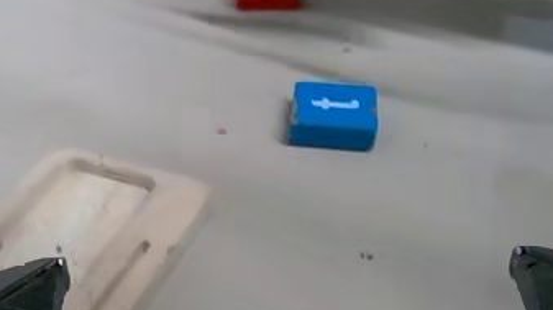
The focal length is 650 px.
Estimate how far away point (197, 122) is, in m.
0.24
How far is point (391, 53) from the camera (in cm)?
28.2
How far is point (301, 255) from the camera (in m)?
0.19
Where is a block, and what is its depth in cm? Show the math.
Location: (335, 115)
Endpoints: (290, 112), (377, 119)
Size in pixels = √((377 - 290)² + (119 - 112)²) = 87 px
Actual size ≈ 3.1 cm
Distance = focal length · actual size / size in pixels = 650 · 3.1 / 87 = 23.2 cm
